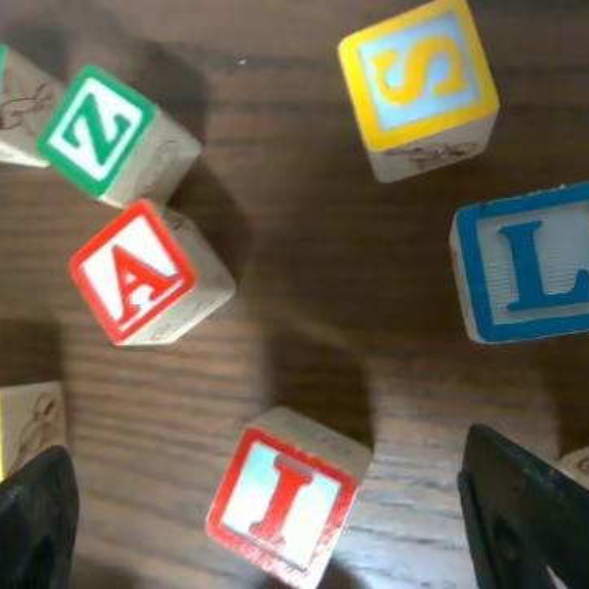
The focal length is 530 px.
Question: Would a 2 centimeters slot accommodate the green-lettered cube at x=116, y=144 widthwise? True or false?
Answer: False.

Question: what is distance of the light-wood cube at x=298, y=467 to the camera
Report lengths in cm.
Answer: 12.3 centimeters.

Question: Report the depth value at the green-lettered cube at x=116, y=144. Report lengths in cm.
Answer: 14.5 centimeters.

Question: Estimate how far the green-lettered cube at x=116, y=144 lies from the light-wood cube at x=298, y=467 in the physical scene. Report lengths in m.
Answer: 0.096 meters.

